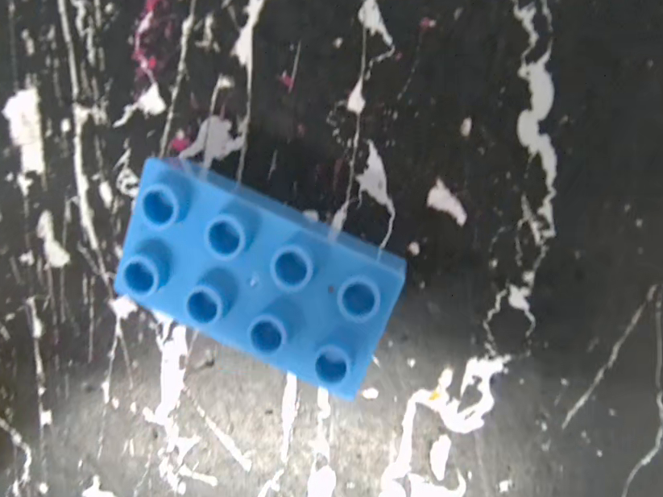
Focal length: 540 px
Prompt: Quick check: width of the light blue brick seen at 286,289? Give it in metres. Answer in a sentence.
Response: Measured across, the light blue brick seen at 286,289 comes to 0.034 m.

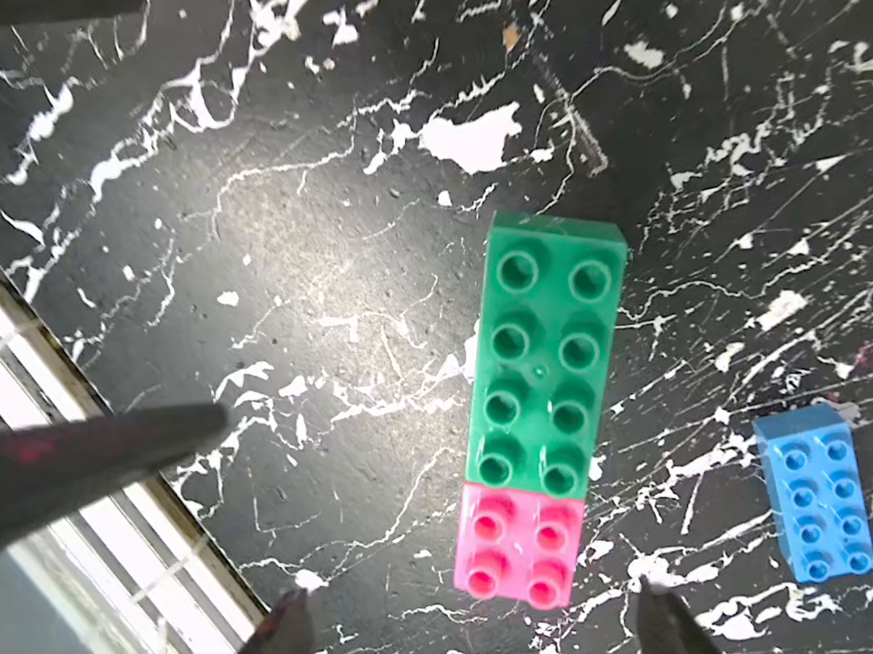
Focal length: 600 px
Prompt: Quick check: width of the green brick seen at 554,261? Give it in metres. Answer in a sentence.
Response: Measured across, the green brick seen at 554,261 comes to 0.031 m.

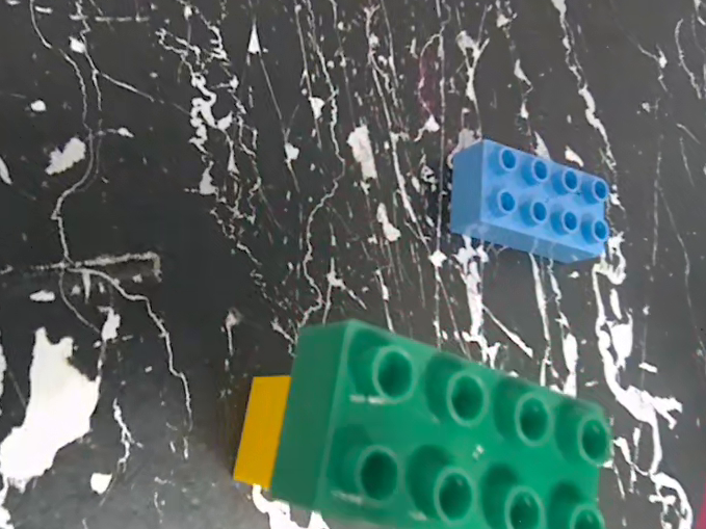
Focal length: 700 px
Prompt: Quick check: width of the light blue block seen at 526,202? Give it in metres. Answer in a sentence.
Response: Measured across, the light blue block seen at 526,202 comes to 0.036 m.

